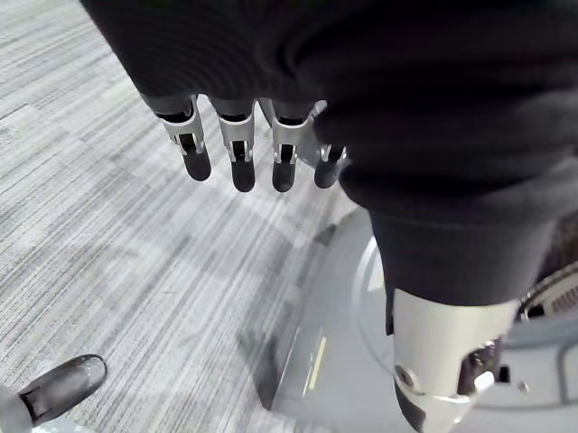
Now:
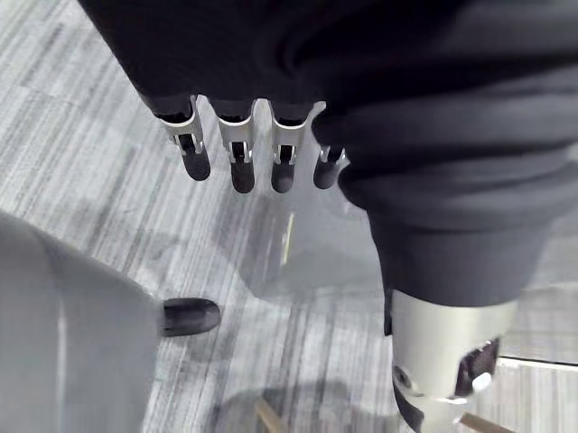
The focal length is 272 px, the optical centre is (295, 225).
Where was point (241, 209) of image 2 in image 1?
[268, 309]
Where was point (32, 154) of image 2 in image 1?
[101, 221]
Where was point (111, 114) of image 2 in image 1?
[180, 199]
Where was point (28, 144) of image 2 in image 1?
[100, 211]
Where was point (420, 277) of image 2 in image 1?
on the gripper
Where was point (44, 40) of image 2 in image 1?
[142, 125]
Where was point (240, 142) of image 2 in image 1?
on the gripper
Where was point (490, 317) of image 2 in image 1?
on the gripper
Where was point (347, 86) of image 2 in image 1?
on the gripper
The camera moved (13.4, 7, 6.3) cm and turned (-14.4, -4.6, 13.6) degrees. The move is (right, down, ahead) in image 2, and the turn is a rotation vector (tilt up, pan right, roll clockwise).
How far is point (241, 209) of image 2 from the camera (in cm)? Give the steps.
In image 1: (268, 309)
Lens distortion: small
With the camera's turn undone = (268, 309) rotated by (14.4, 4.6, -13.6) degrees = (302, 240)
Parallax in x = 302 - 241 = 61 px
Pixels from centre = 302 - 295 = 7 px
Depth = (focal length · move right - pixels from centre · move ahead) / parallax = (272 · 13.4 - 7 · 6.3) / 61 = (3644.8 - 44.1) / 61 = 3600.7 / 61 = 59.0 cm
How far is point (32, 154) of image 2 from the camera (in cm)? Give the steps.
In image 1: (101, 221)
Lens distortion: small
With the camera's turn undone = (101, 221) rotated by (14.4, 4.6, -13.6) degrees = (126, 196)
Parallax in x = 126 - 32 = 94 px
Pixels from centre = 126 - 295 = -169 px
Depth = (focal length · move right - pixels from centre · move ahead) / parallax = (272 · 13.4 - (-169) · 6.3) / 94 = (3644.8 - (-1064.7)) / 94 = 4709.5 / 94 = 50.1 cm
